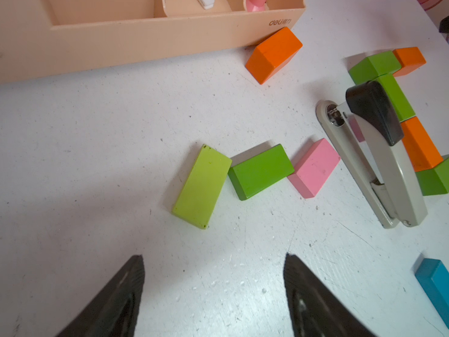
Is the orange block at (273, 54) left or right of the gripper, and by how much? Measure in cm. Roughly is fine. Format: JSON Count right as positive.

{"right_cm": 6}

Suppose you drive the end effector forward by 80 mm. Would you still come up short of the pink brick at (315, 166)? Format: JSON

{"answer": true}

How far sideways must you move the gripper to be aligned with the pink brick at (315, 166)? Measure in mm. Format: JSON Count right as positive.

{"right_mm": 103}

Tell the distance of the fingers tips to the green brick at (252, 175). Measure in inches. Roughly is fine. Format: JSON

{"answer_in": 4}

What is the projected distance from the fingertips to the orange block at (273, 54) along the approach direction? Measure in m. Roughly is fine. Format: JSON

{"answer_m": 0.17}

